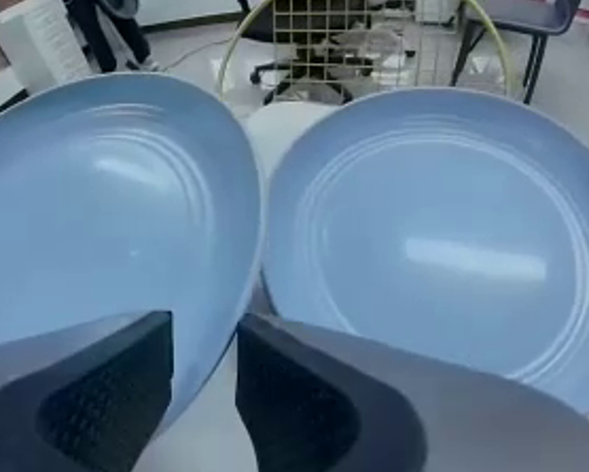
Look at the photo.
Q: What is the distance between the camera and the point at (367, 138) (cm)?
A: About 26.7 centimeters.
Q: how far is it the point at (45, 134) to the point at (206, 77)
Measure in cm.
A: About 194.7 centimeters.
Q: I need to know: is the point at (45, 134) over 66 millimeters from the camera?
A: Yes.
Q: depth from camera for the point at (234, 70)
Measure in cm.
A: About 179.1 centimeters.
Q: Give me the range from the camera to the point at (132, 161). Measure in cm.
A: About 13.8 centimeters.
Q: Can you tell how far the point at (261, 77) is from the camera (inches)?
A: About 66.3 inches.
